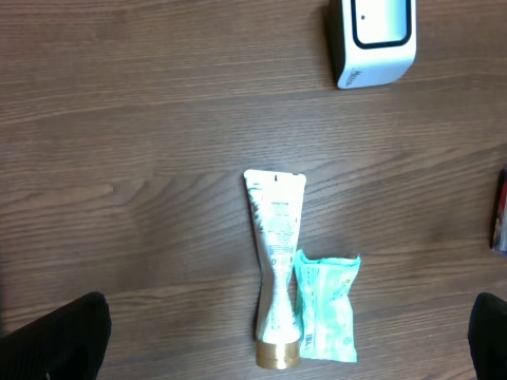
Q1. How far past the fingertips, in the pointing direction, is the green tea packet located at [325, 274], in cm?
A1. It's 23.5 centimeters.

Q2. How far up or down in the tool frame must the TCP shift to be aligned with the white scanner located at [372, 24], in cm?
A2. Move 7.1 centimeters up.

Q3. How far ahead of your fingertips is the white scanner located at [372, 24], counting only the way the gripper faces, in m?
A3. 0.351 meters ahead.

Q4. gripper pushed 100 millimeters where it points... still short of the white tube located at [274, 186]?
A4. Yes

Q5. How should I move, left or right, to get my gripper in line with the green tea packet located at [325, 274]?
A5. Right, judging by the image.

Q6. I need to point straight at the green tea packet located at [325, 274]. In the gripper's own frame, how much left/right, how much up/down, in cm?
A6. You'd move 4.7 centimeters right and 18.3 centimeters down.

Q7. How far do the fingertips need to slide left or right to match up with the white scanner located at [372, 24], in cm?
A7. 9.8 centimeters right or so.

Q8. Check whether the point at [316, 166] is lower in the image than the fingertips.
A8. No.

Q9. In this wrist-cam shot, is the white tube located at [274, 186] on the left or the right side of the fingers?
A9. Left, judging by the image.

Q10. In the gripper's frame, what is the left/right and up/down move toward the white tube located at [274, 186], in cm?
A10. The gripper should go 1.1 centimeters left and 9.5 centimeters down.

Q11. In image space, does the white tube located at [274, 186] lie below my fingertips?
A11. No.

